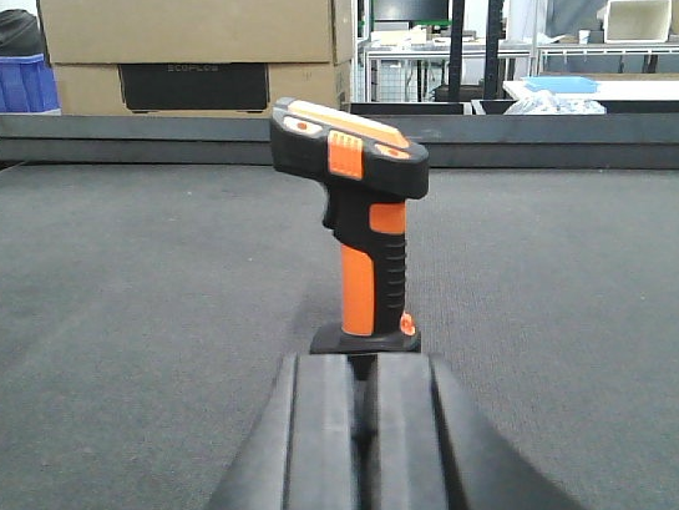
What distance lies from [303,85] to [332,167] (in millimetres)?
682

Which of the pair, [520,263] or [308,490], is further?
[520,263]

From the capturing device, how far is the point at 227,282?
58.6 centimetres

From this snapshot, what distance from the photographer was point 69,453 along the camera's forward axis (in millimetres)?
366

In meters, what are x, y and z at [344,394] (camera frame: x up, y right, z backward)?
(-0.022, 0.001, -0.098)

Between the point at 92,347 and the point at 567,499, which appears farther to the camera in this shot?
the point at 92,347

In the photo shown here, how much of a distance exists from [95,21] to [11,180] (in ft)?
0.930

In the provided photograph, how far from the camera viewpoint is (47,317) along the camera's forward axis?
1.735ft

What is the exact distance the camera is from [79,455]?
36.3cm

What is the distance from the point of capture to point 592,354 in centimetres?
44.2

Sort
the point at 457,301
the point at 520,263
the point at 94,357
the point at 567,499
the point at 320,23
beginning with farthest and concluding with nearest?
1. the point at 320,23
2. the point at 520,263
3. the point at 457,301
4. the point at 94,357
5. the point at 567,499

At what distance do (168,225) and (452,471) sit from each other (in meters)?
0.709

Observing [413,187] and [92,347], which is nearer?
[413,187]

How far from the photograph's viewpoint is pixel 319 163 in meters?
0.366

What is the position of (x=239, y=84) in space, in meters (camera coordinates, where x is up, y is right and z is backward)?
(0.282, -0.164, -1.015)

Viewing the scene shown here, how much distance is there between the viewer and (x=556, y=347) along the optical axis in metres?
0.454

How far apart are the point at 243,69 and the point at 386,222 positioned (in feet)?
2.306

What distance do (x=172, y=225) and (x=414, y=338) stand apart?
1.388 feet

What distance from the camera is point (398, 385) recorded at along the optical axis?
3.91 inches

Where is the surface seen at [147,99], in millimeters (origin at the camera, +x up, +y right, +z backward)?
(261, -321, -1039)

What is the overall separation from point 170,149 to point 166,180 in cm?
10.7

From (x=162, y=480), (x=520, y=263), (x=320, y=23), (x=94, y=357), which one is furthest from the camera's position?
(x=320, y=23)

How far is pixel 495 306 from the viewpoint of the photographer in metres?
0.520
